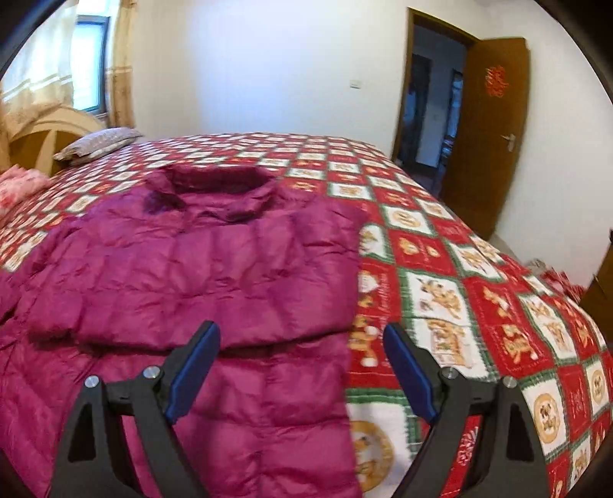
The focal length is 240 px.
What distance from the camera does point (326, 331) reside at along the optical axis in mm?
158

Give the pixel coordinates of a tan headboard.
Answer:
(46,126)

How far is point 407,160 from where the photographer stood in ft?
11.471

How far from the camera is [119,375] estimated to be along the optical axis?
0.113 metres

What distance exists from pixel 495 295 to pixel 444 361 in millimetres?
149

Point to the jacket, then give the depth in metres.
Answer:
(199, 276), 0.201 metres

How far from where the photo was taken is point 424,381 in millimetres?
66

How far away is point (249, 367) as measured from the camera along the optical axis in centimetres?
13.8

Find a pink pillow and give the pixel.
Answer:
(19, 184)

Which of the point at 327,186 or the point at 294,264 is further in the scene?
the point at 327,186

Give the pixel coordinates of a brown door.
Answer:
[494,130]

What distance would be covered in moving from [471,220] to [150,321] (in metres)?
2.520

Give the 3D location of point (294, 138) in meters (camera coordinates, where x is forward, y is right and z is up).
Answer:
(1.019, -0.024, 0.588)

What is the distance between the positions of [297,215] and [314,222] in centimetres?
2.8

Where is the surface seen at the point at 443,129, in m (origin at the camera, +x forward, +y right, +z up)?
(3.079, 2.537, 2.331)

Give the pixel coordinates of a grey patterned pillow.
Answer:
(97, 143)

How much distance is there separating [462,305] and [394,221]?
191mm

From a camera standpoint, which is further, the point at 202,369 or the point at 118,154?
the point at 118,154

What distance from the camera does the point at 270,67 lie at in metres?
1.548

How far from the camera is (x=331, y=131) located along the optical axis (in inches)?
75.98

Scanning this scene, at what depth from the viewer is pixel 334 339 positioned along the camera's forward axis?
6.11 inches

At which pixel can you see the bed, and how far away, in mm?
(478, 306), 209 mm

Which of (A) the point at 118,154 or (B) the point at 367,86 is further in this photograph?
(B) the point at 367,86
